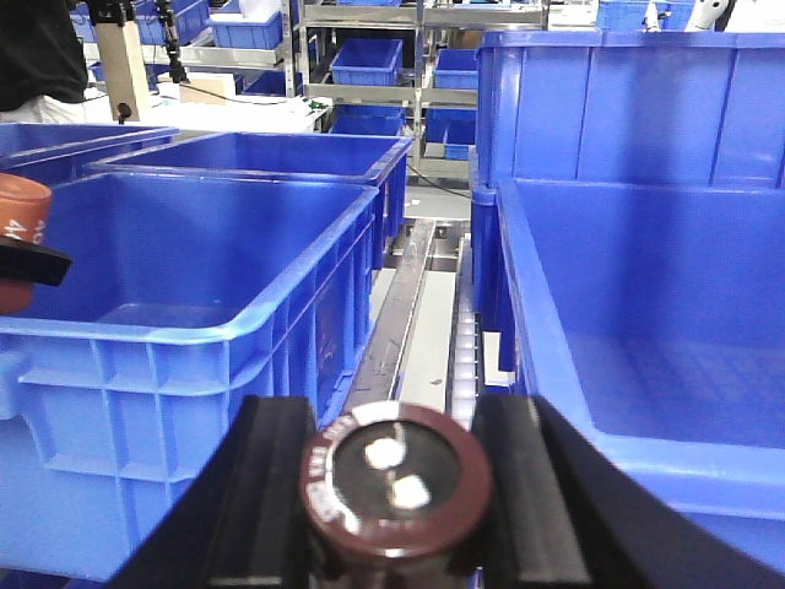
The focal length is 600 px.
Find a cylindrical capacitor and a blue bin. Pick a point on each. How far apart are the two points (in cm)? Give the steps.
Cylindrical capacitor: pixel (396, 477), depth ≈ 8.7 cm
Blue bin: pixel (214, 291), depth ≈ 69.2 cm
Gap in the image plane ≈ 20.3 cm
Depth gap = 69.2 - 8.7 = 60.5 cm
Straight-line distance = √(gap in the image plane² + depth gap²) = √(20.3² + 60.5²) = 63.8 cm
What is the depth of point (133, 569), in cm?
6.9
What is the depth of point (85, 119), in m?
1.623
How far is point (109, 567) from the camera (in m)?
0.320
